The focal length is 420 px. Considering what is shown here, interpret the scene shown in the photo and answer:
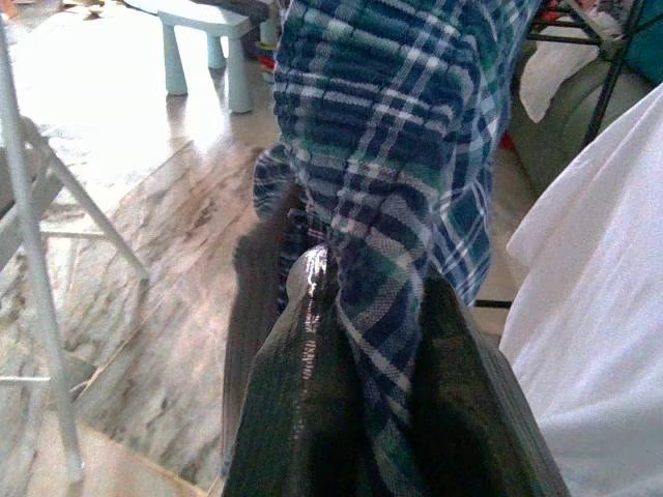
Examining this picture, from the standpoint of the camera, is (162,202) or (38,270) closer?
(38,270)

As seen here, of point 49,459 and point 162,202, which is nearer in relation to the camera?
point 49,459

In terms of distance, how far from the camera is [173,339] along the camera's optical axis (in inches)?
34.28

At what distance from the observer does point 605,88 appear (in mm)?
743

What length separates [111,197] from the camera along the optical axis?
113.1 cm

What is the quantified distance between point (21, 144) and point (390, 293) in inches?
24.53

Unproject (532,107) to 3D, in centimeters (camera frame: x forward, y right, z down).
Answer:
(104.6, 50.4, -34.5)

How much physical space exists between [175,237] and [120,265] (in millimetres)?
141

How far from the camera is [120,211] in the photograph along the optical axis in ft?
3.60

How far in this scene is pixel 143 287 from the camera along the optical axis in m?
0.95

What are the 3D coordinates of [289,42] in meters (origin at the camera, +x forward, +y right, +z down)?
(0.072, -0.007, -0.035)

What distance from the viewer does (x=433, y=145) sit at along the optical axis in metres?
0.07

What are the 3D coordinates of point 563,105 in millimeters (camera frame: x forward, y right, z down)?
(971, 538, -325)

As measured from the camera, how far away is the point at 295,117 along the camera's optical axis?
7.0cm

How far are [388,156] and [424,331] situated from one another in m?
0.03

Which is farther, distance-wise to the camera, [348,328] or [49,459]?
[49,459]

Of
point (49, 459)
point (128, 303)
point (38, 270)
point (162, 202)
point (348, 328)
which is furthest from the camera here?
point (162, 202)

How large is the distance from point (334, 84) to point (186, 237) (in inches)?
41.27

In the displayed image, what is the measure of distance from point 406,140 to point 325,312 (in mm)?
30

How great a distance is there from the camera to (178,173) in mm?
1210

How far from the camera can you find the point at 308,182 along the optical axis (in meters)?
0.07

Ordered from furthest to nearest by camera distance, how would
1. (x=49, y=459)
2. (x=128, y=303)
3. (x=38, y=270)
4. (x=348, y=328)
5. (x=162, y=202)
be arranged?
(x=162, y=202)
(x=128, y=303)
(x=49, y=459)
(x=38, y=270)
(x=348, y=328)
